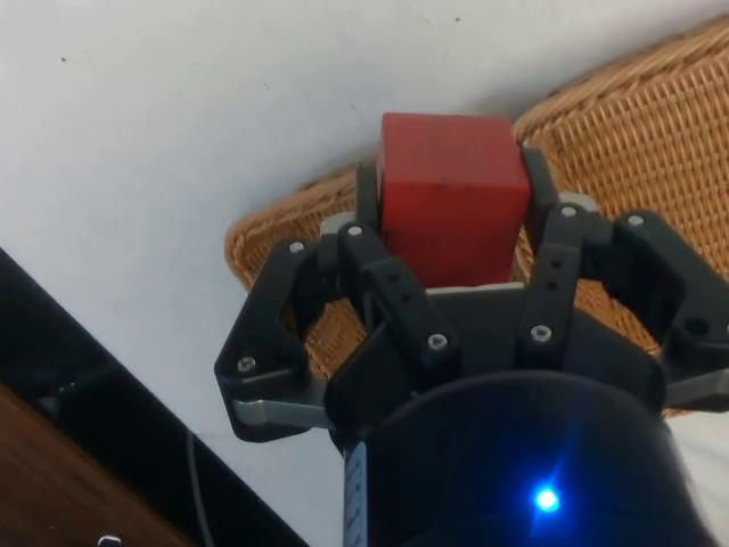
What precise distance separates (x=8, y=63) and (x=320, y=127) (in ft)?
0.684

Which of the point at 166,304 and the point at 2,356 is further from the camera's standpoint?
the point at 2,356

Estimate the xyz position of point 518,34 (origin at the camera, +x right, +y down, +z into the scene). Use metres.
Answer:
(0.090, -0.149, 0.415)

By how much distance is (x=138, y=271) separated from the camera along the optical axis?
1.907 ft

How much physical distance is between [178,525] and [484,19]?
0.838 meters

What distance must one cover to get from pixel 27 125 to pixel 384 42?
0.855 ft

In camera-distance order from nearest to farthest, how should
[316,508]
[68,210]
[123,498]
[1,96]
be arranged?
[1,96] → [68,210] → [316,508] → [123,498]

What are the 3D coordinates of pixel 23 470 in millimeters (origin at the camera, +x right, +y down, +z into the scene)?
(-433, 233, 882)

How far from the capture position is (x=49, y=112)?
0.483m

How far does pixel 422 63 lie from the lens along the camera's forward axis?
43.3 cm

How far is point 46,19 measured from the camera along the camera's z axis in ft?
1.432

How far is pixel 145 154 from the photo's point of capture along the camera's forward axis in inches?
19.66

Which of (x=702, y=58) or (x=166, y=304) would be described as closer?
(x=702, y=58)

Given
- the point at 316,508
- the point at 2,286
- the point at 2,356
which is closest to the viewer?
the point at 316,508

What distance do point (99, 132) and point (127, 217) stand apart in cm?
7.5

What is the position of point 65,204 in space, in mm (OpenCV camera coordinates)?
(-232, -63, 538)

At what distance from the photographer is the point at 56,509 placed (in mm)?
940

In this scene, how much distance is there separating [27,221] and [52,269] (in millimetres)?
51

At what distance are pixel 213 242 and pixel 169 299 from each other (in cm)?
8.4

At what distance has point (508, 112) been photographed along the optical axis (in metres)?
0.450

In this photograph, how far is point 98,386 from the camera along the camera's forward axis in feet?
5.759

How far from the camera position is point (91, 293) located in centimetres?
60.4

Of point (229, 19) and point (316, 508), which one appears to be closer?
point (229, 19)
